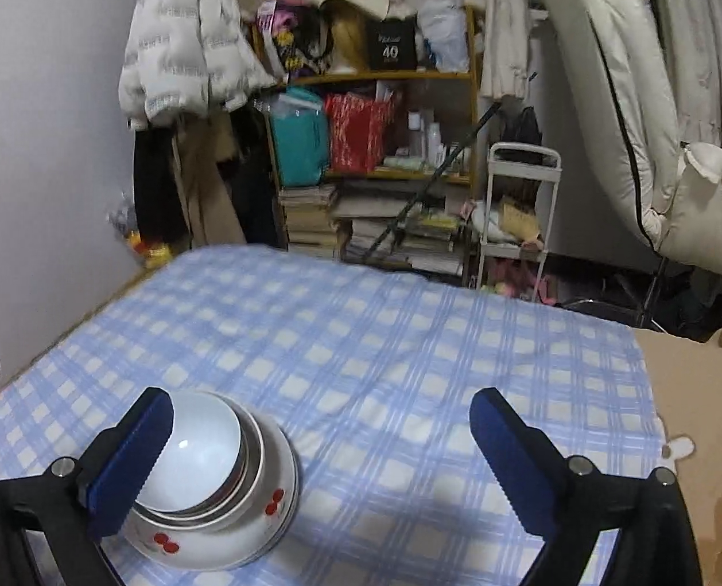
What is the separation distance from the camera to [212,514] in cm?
20.5

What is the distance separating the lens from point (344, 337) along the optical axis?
46.4cm

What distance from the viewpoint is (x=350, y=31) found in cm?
88.0

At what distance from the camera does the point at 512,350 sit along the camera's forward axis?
43.2cm

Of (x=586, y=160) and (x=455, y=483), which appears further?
(x=586, y=160)

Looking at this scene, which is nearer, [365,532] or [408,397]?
[365,532]

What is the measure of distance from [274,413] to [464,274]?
3.172ft

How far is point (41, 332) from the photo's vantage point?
0.91 metres

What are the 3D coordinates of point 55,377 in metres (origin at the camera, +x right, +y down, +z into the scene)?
(-0.460, 0.134, 0.379)

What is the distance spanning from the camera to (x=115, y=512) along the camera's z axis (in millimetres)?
55

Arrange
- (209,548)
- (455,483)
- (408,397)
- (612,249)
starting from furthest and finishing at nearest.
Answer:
1. (612,249)
2. (408,397)
3. (455,483)
4. (209,548)

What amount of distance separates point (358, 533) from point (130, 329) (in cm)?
45.2

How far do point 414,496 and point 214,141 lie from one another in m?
1.23

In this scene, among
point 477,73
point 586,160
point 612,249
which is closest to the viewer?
point 477,73

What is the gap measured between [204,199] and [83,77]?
73.8 centimetres

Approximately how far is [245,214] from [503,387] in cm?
116.1

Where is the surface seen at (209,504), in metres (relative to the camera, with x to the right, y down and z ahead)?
(-0.103, 0.152, 0.201)

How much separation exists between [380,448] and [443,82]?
3.956 feet

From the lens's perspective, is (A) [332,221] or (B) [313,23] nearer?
(B) [313,23]

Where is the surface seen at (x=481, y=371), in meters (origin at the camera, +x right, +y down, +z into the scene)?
(0.147, 0.094, 0.407)

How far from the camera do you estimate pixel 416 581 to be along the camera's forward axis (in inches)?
8.41

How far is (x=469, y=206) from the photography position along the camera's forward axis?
1.00m

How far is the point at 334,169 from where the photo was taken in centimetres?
112.1
